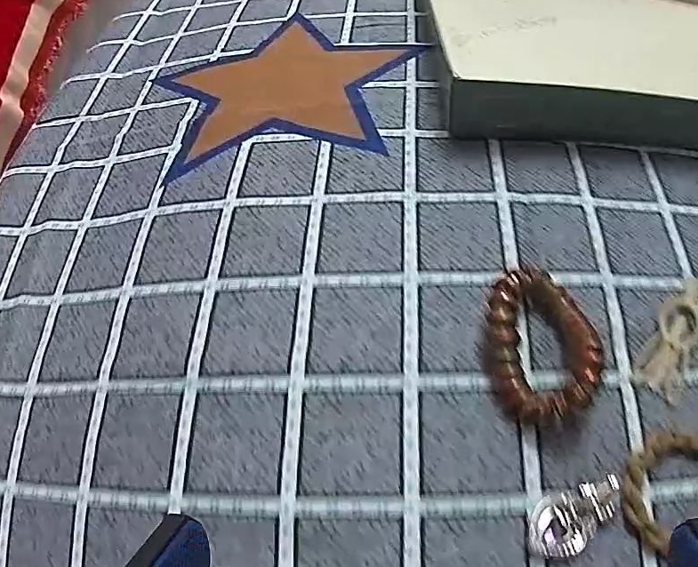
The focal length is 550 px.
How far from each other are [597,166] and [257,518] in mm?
211

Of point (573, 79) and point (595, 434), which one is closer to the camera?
point (595, 434)

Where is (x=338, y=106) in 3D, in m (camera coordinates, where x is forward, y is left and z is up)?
(0.273, 0.007, 0.091)

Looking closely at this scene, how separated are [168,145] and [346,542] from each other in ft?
0.692

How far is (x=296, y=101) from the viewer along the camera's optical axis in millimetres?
278

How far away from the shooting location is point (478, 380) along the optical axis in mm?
181

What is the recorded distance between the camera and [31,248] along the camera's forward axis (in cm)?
24.1

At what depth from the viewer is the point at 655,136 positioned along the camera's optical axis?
0.239 m

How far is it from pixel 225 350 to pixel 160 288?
44mm

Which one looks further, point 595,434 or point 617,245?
point 617,245

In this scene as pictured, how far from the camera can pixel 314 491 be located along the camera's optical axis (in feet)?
0.540

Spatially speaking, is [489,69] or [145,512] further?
[489,69]

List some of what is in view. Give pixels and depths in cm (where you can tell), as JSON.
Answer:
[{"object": "twisted tan rope bracelet", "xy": [697, 493]}, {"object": "blurred silver charm", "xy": [564, 524], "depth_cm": 14.9}, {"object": "ribbed brown coil bracelet", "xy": [541, 355]}]

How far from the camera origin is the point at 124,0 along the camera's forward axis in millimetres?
1146

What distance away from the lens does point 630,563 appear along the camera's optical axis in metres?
0.139

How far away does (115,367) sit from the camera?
7.78 inches

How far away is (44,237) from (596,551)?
0.272 m

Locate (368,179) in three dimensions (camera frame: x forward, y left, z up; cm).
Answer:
(23.9, -0.8, 4.6)
